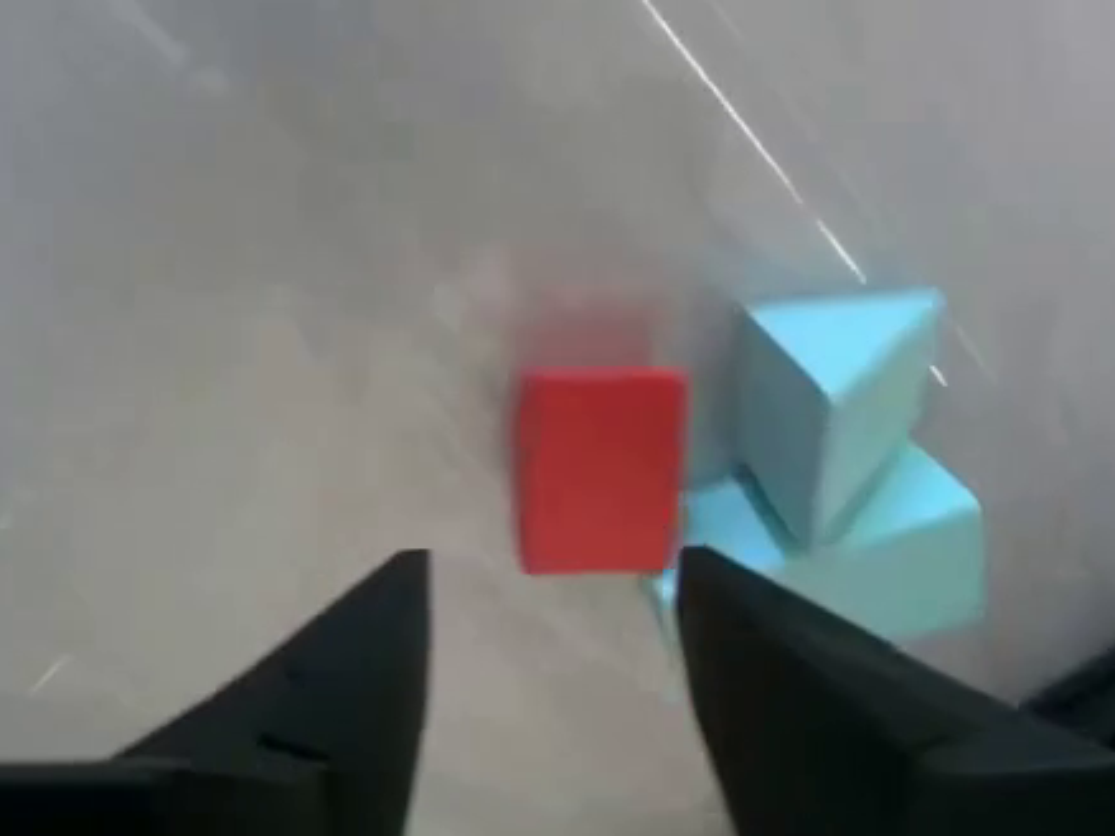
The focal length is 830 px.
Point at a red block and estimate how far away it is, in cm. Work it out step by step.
Position in the image: (598, 471)
Edges: (600, 367), (600, 573)
Size in pixels = 573 - 367 = 206 px
True size ≈ 3.9 cm
Depth = focal length · true size / size in pixels = 830 · 3.9 / 206 = 15.7 cm
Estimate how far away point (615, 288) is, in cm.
15.7
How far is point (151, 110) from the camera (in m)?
0.136
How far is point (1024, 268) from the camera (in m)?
0.161
